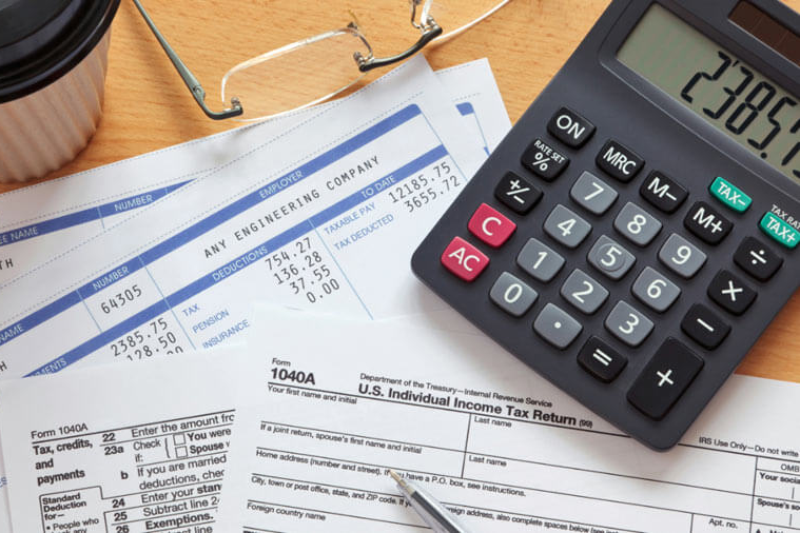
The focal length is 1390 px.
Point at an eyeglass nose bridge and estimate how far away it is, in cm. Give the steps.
Position in the image: (402, 56)
Opposite edges: (358, 70), (441, 30)
Size in the image = √((441 - 358)² + (70 - 30)²) = 92 px
Actual size ≈ 2.9 cm
Depth = focal length · actual size / size in the image = 1390 · 2.9 / 92 = 43.8 cm
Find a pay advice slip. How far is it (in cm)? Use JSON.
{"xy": [82, 212], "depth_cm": 43.2}
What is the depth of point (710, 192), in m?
0.42
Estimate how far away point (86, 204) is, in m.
0.43
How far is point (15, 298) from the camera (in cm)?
42.6
